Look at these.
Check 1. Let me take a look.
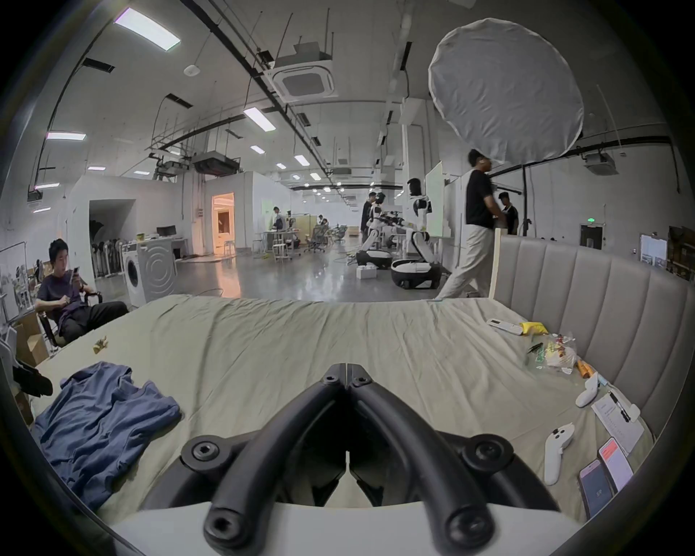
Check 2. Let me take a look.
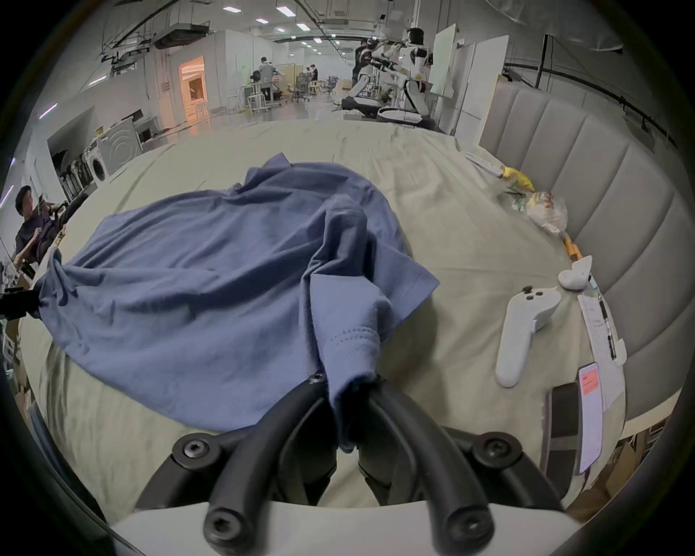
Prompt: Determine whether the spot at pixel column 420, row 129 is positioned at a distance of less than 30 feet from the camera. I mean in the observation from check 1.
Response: Yes

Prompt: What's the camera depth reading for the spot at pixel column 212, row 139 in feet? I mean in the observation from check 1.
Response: About 16.5 feet

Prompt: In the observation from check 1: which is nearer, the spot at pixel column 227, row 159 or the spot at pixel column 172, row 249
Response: The spot at pixel column 172, row 249

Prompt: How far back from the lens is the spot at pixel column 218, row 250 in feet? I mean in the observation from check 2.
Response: About 0.7 feet

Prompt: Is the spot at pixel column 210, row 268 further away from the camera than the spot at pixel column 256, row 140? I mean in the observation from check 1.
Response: No

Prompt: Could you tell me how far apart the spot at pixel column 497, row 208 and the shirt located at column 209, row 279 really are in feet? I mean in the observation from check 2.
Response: About 1.5 feet

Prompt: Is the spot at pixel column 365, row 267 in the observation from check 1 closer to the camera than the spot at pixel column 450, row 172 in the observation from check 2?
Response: No

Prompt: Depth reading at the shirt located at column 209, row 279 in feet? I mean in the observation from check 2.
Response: About 0.6 feet

